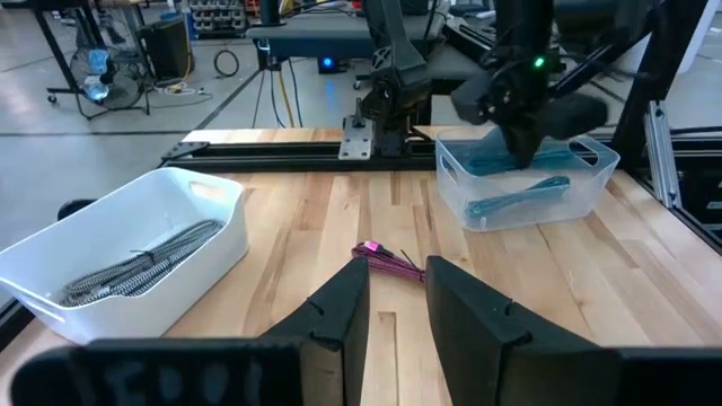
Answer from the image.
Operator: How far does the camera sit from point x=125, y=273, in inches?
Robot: Around 15.3 in.
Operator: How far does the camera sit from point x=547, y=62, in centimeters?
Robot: Around 38.0 cm.
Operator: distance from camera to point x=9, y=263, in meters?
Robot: Around 0.323 m.
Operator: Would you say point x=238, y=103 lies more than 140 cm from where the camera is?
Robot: Yes.
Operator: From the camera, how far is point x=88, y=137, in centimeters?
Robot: Around 276.2 cm.
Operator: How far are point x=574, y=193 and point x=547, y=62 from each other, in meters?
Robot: Around 0.165 m.
